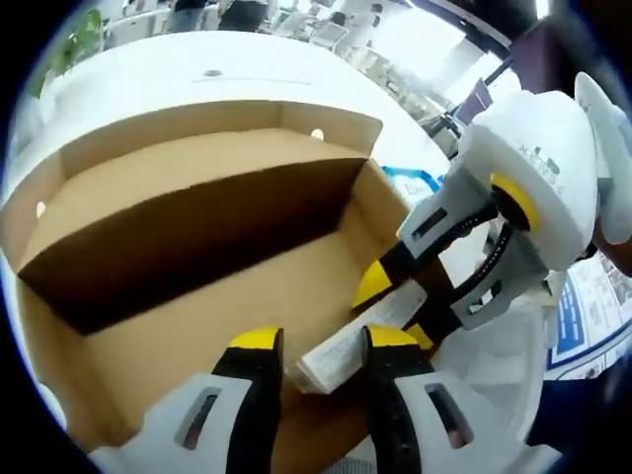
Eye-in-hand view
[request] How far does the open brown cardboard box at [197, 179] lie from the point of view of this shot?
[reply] 9.0 centimeters
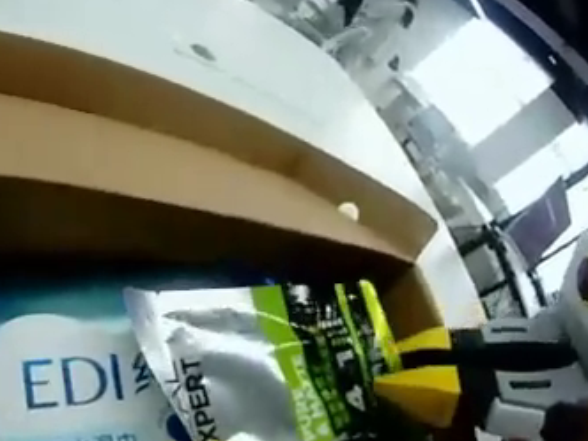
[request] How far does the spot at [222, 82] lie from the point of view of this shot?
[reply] 43.7 centimeters
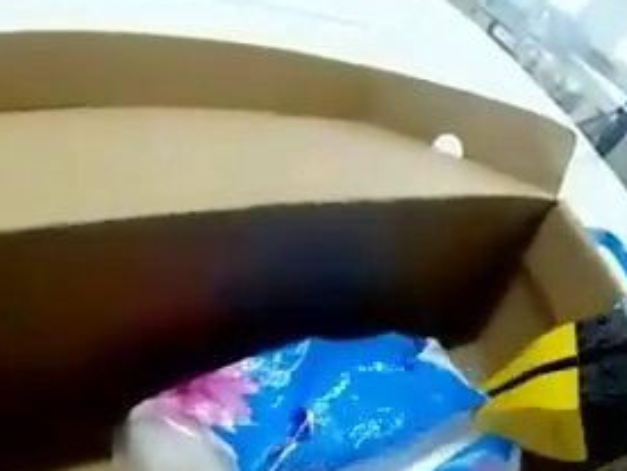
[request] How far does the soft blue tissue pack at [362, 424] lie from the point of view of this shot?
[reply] 13.6 centimeters
